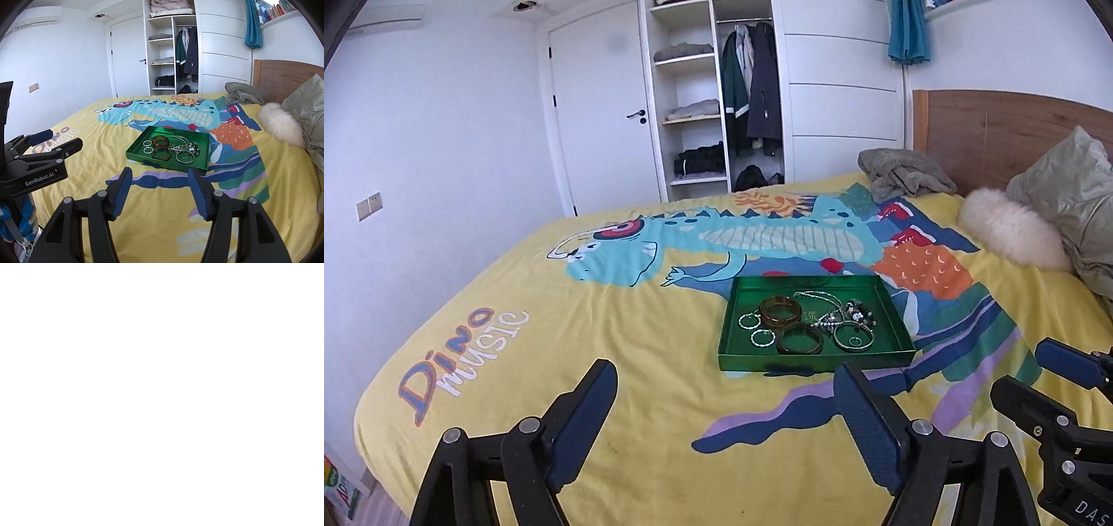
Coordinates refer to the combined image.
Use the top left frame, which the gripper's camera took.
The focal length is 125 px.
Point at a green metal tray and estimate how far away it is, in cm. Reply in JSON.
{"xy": [142, 156], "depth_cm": 43.4}
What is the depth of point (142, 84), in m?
2.30
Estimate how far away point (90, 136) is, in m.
0.63
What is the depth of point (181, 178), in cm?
38.0
